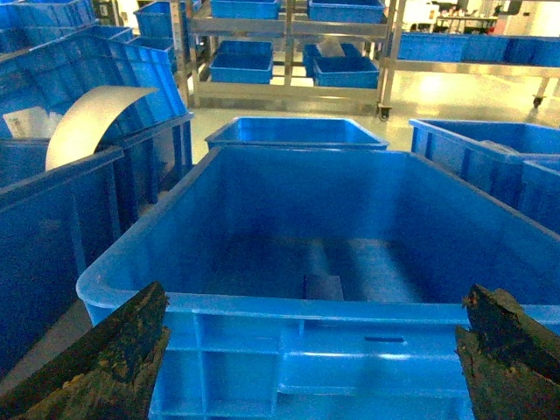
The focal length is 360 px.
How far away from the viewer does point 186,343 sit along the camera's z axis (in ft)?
0.58

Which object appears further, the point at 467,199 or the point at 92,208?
the point at 92,208

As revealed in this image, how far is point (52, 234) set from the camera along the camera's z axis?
38.5 cm

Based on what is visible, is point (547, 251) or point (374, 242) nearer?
point (547, 251)

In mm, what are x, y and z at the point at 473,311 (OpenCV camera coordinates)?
(51, 26, 97)

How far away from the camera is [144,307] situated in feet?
0.28

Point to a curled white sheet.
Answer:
[88, 122]

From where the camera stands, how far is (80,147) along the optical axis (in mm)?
479

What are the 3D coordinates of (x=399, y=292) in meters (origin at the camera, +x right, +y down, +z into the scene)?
(0.150, 0.099, 0.475)

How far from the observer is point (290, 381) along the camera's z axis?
17.9cm

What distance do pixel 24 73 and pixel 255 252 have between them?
0.45 meters

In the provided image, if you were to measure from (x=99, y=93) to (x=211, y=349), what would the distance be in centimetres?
50.1

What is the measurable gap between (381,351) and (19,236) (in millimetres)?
344

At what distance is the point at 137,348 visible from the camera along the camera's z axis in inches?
3.25

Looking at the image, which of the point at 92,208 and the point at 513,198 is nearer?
the point at 92,208

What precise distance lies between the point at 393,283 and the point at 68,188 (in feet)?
1.40

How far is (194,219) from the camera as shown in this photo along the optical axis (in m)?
0.38

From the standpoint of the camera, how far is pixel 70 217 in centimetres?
41.4
